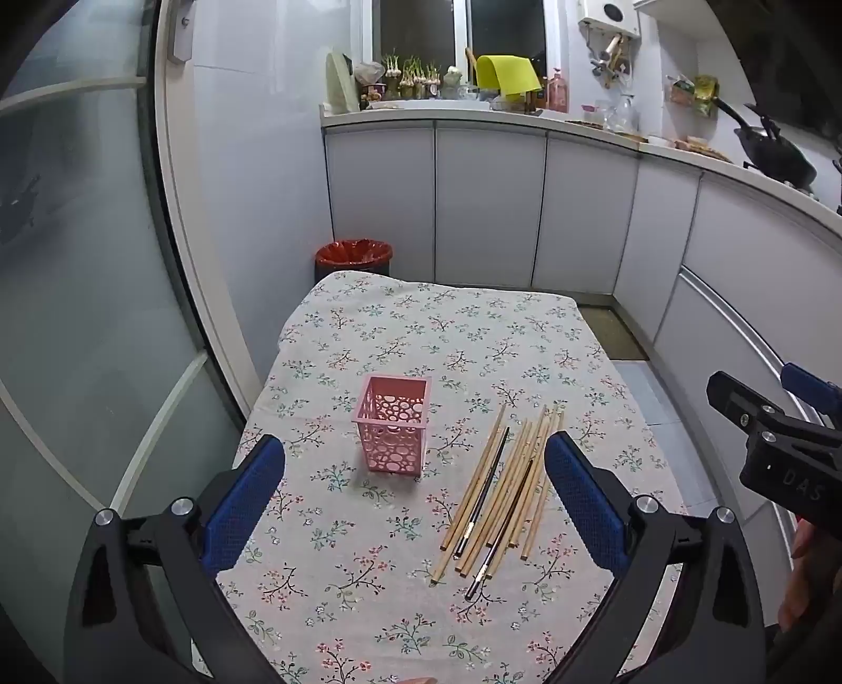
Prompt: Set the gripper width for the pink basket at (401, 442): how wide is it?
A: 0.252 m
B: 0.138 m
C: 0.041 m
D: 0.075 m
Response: D

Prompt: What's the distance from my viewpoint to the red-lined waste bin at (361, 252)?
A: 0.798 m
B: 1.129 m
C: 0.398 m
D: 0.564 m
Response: B

